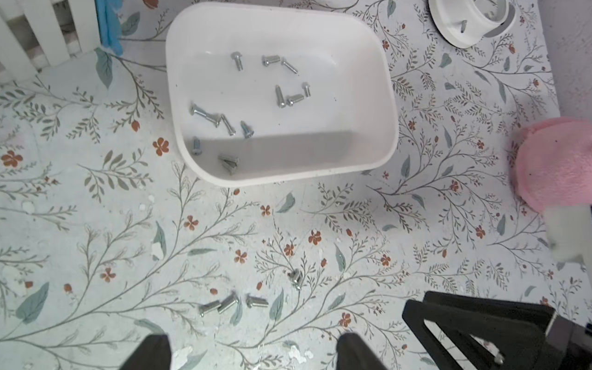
How far does the camera sit from pixel (410, 193)? Use m. Return JSON. -> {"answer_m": 0.437}
how far away is pixel (37, 30) from pixel (522, 127)
Use m. Return JSON. -> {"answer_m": 0.665}
How far is pixel (522, 127) from where the picture was taken? Use m. Return JSON. -> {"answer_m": 0.562}
In this picture, how far from the camera is pixel (498, 95)? Use m. Return JSON. -> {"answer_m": 0.561}
Determine the distance from pixel (498, 95) to pixel (462, 16). Use m. Return JSON. -> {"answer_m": 0.154}
By how much does the camera's distance to pixel (462, 16) exceed its distance to pixel (214, 264)? Use m. Return JSON. -> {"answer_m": 0.168}
I want to know how far pixel (552, 42) is from the camera. Use m. Return JSON. -> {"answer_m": 0.665}
What's the distance between pixel (552, 42) and pixel (410, 193)? Use m. Return JSON. -> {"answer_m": 0.495}
